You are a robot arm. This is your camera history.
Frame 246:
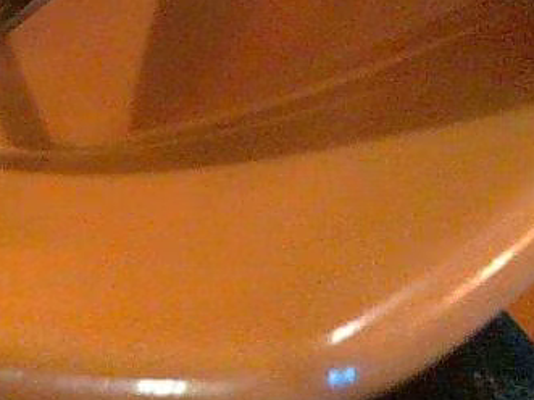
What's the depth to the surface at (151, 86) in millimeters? 120 mm
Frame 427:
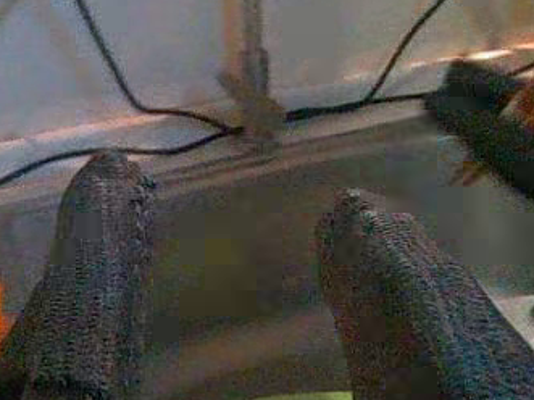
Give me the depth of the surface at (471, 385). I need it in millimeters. 65 mm
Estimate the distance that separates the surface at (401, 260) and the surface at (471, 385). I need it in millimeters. 19 mm
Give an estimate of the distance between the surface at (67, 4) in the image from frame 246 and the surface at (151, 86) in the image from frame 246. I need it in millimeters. 25 mm
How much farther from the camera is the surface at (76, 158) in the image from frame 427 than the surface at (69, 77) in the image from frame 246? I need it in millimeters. 466 mm
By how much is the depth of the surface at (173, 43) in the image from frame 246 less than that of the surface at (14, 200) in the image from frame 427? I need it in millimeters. 399 mm
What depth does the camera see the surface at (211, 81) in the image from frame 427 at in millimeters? 623 mm
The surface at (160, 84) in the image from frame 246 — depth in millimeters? 120 mm
